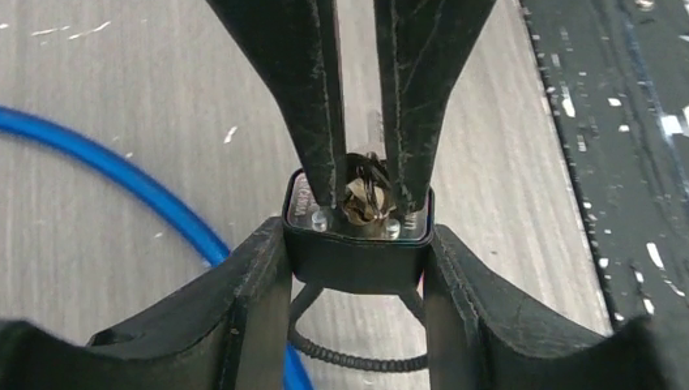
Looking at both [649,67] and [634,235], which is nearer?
[634,235]

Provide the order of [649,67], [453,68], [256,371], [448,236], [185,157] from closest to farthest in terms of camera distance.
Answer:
[453,68]
[256,371]
[448,236]
[185,157]
[649,67]

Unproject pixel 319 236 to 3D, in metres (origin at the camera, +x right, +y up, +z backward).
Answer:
(-0.005, -0.009, -0.125)

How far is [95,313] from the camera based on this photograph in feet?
0.87

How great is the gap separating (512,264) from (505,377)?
235mm

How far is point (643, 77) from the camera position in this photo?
1.054 ft

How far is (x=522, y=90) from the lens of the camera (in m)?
0.31

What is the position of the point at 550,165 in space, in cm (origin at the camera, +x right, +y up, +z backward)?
(11.2, 1.7, -30.2)

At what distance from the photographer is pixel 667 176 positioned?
12.00 inches

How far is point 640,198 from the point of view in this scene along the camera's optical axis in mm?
300

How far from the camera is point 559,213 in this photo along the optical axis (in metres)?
0.29

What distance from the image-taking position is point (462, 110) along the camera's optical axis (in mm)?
308

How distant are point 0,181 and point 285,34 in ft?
0.86

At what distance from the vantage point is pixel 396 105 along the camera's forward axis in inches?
3.27

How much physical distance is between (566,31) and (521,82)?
0.159ft

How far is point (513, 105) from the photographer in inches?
12.25

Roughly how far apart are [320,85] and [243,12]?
17 millimetres

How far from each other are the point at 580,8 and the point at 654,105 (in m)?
0.07

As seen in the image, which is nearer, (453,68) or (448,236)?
(453,68)

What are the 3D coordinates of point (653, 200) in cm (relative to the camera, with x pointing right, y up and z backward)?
(16.8, -0.3, -30.0)

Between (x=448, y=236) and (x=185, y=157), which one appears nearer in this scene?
(x=448, y=236)

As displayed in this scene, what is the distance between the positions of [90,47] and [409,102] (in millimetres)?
272

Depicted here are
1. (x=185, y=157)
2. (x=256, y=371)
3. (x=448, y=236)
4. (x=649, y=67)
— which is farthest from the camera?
(x=649, y=67)
